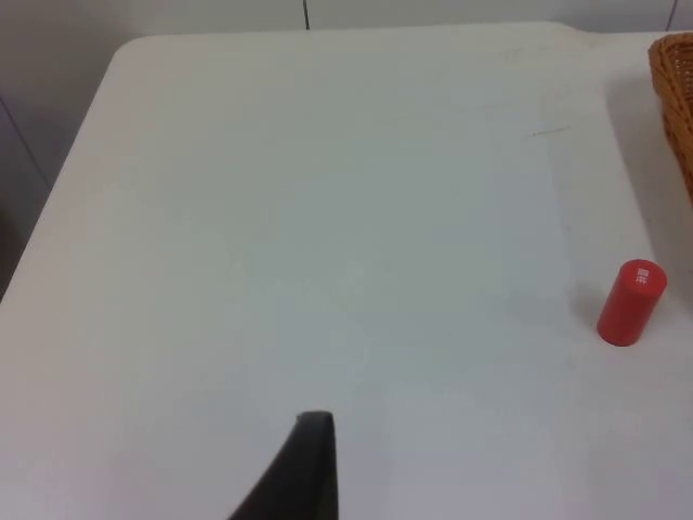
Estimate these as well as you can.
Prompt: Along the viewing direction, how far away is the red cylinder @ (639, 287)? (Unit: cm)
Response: About 42.2 centimeters.

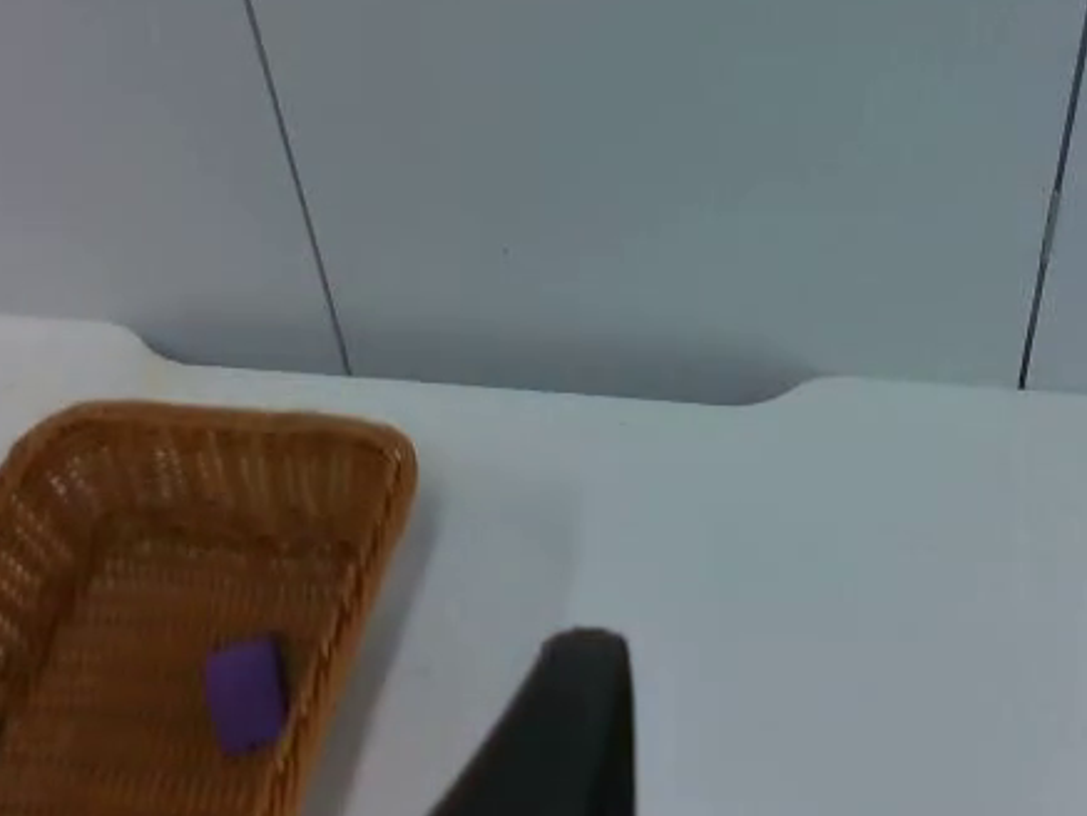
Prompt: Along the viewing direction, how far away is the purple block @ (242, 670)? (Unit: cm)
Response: About 68.0 centimeters.

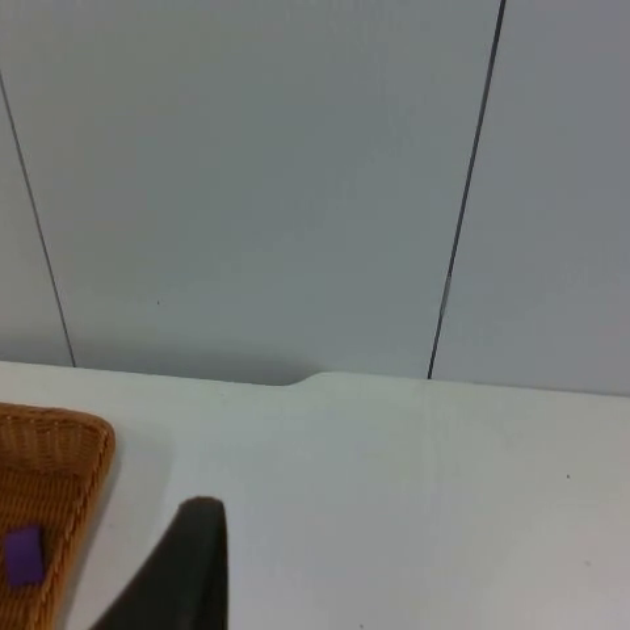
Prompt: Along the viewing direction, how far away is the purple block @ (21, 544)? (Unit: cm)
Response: About 66.7 centimeters.

